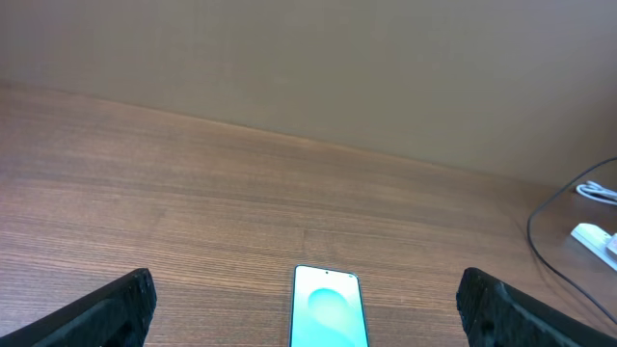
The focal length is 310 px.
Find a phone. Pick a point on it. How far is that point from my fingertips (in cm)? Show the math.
Where the fingertips would meet: at (305, 284), depth ≈ 9.5 cm
Phone: at (329, 323), depth ≈ 27.7 cm
Forward = object depth - fingertip depth = 27.7 - 9.5 = 18.2 cm
Right of the fingertips ≈ 1.9 cm
Down from the fingertips ≈ 9.9 cm
Straight-line distance = √(forward² + right² + down²) = √(18.2² + 1.9² + 9.9²) = 20.8 cm
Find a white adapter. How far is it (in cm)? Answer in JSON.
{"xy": [592, 236], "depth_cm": 52.6}
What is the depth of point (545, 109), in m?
0.650
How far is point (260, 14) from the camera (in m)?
0.515
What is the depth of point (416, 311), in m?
0.321
